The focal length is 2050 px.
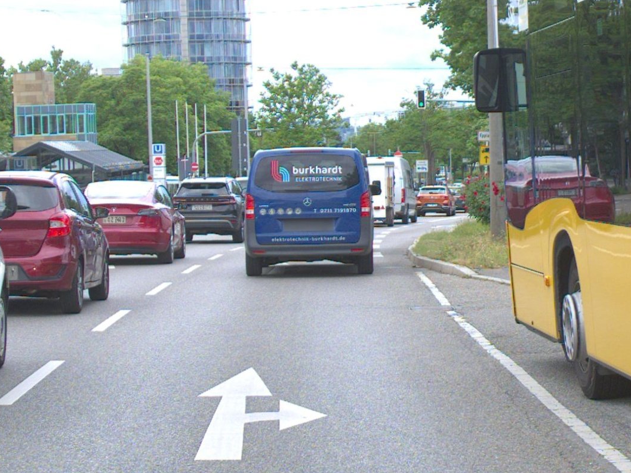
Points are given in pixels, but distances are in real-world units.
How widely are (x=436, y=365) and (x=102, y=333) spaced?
170 inches

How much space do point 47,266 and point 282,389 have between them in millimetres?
7101

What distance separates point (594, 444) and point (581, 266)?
2374 mm

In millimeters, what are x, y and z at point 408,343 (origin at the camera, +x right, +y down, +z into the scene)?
(815, 938, 18076)

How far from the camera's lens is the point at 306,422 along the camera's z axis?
1244 cm

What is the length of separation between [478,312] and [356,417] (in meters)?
9.40

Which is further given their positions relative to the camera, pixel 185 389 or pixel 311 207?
pixel 311 207

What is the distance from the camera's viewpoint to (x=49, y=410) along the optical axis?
42.7 feet

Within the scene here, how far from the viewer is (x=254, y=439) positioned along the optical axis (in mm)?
11714

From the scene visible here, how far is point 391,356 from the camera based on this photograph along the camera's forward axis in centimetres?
1682

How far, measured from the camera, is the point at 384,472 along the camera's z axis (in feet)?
34.3

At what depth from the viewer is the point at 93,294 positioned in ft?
69.7

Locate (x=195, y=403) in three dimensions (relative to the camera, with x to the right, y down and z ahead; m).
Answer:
(-0.79, 1.09, 13.45)

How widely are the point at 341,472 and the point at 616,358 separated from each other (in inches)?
100

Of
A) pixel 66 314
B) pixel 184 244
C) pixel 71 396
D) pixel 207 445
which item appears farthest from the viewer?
pixel 184 244

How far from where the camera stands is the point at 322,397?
13.8 m

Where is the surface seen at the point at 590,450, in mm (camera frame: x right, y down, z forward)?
(1489, 1153, 11073)

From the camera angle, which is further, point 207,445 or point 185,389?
point 185,389

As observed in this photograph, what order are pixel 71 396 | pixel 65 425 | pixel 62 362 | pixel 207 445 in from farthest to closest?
1. pixel 62 362
2. pixel 71 396
3. pixel 65 425
4. pixel 207 445

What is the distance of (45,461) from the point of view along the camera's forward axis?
10889 mm

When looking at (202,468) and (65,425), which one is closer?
(202,468)

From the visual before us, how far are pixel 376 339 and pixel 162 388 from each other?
14.3ft

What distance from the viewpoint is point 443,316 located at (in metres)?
21.3
